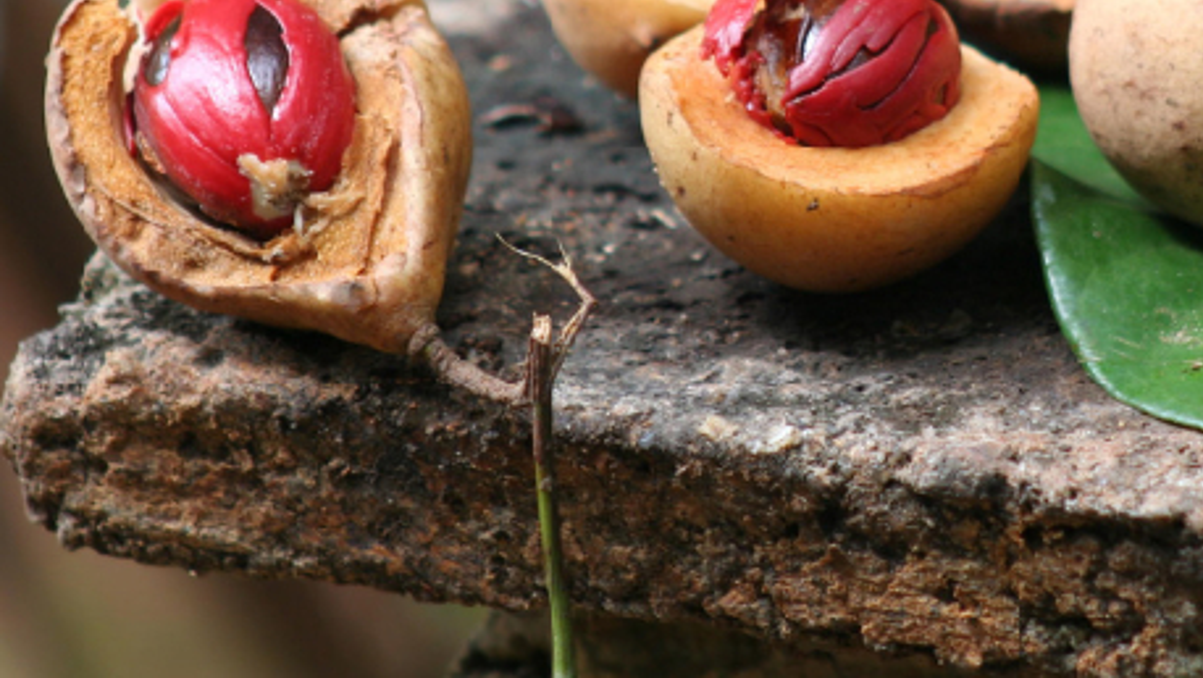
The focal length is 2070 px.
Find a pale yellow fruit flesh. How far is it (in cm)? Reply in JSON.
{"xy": [831, 182], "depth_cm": 23.7}
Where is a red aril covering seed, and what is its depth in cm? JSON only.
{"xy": [836, 48], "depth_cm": 24.4}
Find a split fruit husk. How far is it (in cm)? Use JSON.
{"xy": [345, 224], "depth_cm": 23.9}
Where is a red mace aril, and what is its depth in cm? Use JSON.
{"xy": [242, 103], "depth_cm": 23.9}
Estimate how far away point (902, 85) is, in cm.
24.5
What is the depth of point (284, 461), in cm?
24.3
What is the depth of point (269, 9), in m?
0.250
